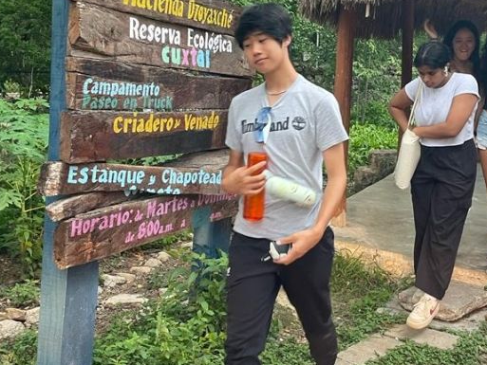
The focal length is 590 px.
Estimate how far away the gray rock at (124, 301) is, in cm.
381.8
